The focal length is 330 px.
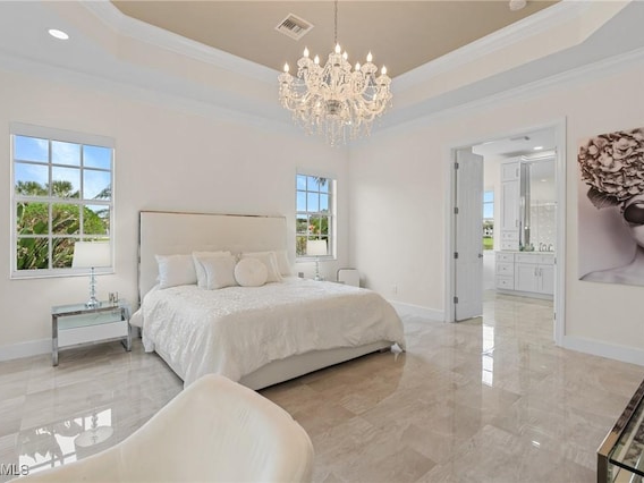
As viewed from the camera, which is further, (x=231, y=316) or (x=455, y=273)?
(x=455, y=273)

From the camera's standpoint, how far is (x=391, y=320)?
134 inches

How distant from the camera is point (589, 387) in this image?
2.73 metres

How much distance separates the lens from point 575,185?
141 inches

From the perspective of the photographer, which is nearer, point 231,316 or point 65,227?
point 231,316

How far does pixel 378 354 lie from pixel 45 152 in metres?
4.00

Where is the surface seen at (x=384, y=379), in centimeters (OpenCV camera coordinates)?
(53, 117, 286)

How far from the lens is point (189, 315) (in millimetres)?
2666

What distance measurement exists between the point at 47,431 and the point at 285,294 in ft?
6.27

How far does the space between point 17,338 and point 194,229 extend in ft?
6.58

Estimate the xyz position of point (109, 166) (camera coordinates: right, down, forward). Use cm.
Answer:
(-240, -85, 371)

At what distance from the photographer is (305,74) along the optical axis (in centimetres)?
267

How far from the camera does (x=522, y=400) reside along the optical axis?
2509 mm

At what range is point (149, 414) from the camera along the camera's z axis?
2.27 metres

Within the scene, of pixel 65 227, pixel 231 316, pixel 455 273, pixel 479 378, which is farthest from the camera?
pixel 455 273

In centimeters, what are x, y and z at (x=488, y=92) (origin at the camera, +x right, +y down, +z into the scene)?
(194, -174, 398)

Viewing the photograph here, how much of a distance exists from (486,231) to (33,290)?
792 cm

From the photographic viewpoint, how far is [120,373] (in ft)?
9.54

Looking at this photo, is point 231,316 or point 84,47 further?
point 84,47

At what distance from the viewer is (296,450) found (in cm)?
76

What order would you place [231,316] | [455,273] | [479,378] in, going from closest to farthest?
[231,316] < [479,378] < [455,273]

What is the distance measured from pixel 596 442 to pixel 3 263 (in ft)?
16.0

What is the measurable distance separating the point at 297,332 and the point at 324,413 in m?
0.66
